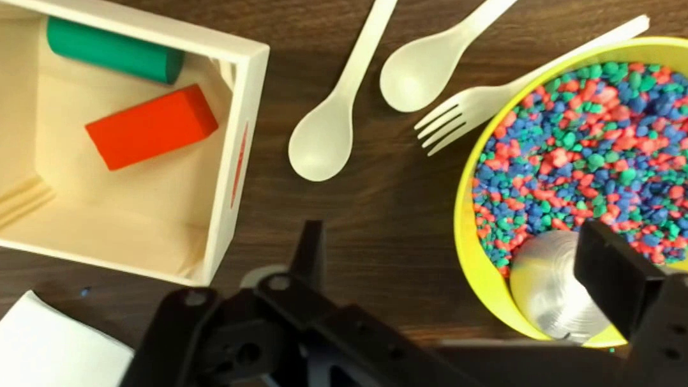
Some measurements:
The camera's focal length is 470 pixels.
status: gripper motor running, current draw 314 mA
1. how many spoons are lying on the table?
two
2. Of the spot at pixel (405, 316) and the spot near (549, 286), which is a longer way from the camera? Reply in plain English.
The spot at pixel (405, 316) is deeper.
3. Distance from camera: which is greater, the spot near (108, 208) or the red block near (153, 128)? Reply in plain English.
The farther one is the spot near (108, 208).
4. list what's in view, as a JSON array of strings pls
["wooden box", "green cylinder", "red block", "white spoons", "white fork", "yellow bowl", "multicoloured pebbles", "shiny metal object", "black gripper"]
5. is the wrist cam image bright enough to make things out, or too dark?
bright enough
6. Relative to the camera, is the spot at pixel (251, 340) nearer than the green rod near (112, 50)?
yes
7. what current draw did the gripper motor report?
The gripper motor reported a current draw of 314 mA.
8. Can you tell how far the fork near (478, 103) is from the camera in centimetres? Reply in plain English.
Estimated at 28.5 cm.
